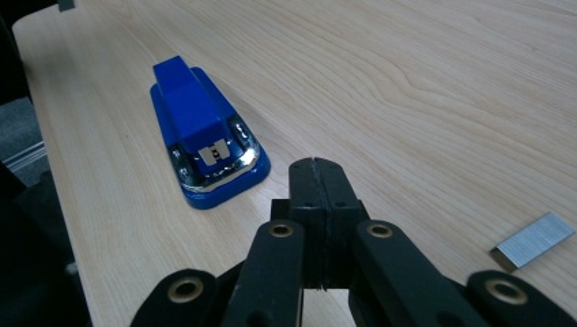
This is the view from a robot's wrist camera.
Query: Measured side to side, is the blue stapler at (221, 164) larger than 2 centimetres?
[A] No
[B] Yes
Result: [B] Yes
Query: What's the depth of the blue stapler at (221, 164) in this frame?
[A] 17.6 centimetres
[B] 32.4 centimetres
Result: [A] 17.6 centimetres
